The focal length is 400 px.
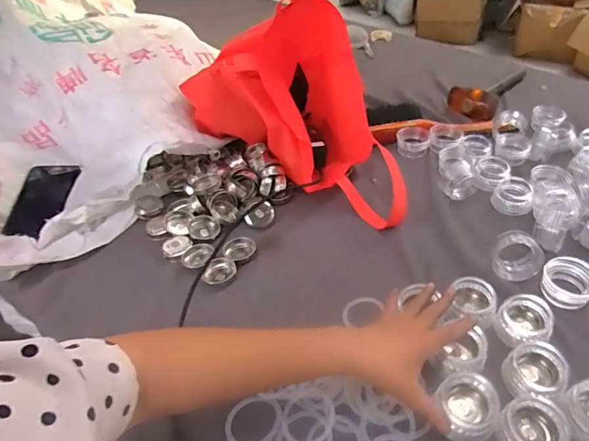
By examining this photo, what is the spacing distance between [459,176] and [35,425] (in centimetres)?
58.1

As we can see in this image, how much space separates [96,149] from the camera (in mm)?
802

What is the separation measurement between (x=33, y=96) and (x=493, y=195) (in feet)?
2.813

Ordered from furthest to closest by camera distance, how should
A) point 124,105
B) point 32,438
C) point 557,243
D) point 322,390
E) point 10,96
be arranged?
1. point 10,96
2. point 124,105
3. point 557,243
4. point 322,390
5. point 32,438

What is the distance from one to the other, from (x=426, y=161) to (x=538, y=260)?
0.317 m

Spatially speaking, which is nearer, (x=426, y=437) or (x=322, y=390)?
(x=426, y=437)

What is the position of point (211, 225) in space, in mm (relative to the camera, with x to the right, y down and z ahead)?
(-121, 9, 656)

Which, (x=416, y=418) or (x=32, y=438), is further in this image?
(x=416, y=418)

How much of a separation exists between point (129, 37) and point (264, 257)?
0.593 m

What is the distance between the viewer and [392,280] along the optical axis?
53.6 cm

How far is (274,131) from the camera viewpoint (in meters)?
0.724

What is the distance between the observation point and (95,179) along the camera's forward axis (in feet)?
2.291

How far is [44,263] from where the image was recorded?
61.8 cm

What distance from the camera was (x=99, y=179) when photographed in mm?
696

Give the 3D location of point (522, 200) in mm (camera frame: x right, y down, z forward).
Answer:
(369, -34, 602)

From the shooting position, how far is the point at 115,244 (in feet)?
2.175

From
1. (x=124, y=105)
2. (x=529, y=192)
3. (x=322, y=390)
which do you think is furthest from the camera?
(x=124, y=105)

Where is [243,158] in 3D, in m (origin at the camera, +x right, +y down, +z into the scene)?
(-0.084, -0.110, 0.756)

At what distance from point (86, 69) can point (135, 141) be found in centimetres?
23.4

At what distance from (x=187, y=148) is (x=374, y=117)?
0.377 m

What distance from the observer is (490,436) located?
36.0cm

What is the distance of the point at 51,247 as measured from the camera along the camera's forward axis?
2.049 feet
